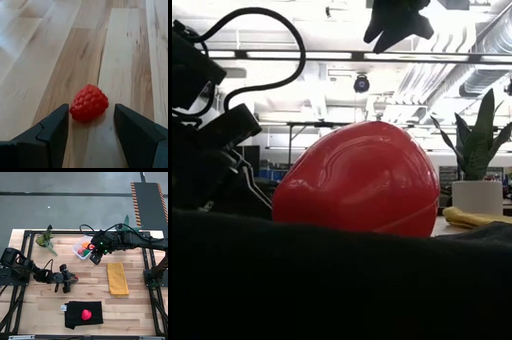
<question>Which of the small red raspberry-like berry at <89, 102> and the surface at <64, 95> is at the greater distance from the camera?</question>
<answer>The surface at <64, 95></answer>
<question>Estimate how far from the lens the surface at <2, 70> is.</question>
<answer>5.9 in</answer>
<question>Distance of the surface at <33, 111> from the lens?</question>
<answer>4.7 in</answer>
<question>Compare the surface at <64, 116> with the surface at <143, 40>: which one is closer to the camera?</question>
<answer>The surface at <64, 116></answer>
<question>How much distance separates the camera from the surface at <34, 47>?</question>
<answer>6.6 in</answer>
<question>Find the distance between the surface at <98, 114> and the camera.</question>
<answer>4.3 in</answer>
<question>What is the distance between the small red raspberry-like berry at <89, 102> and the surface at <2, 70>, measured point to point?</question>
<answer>3.9 in</answer>
